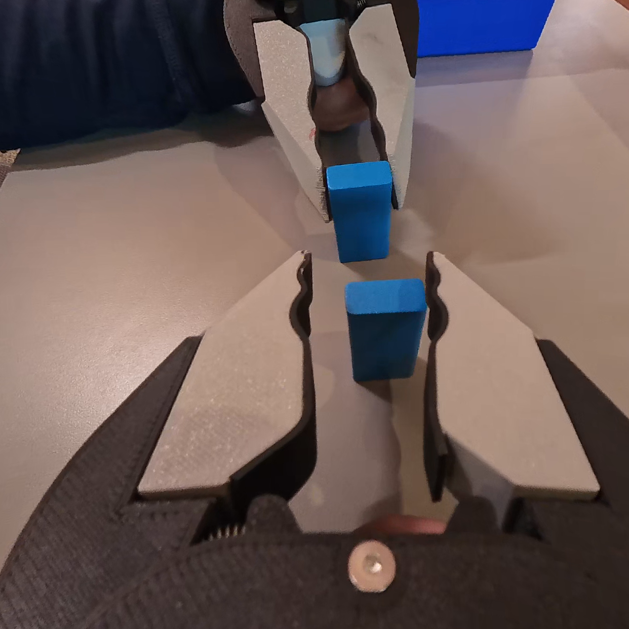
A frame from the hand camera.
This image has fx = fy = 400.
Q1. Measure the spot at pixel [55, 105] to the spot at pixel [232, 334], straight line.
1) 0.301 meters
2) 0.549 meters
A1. 1)

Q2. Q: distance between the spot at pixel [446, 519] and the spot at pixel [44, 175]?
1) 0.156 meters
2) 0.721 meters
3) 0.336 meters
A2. 3)

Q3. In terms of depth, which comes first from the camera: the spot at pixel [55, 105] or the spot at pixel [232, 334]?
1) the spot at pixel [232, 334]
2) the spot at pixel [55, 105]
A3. 1)

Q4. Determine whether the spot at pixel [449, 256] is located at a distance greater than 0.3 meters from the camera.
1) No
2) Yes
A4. 1)

